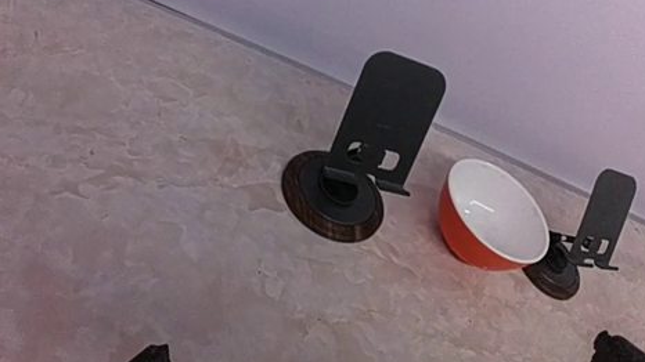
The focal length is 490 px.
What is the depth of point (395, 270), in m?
0.380
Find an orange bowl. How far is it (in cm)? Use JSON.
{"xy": [485, 198], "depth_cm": 46.4}
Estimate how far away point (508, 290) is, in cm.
42.7
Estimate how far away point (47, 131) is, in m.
0.298
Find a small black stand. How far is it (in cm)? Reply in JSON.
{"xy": [331, 195], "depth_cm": 38.8}
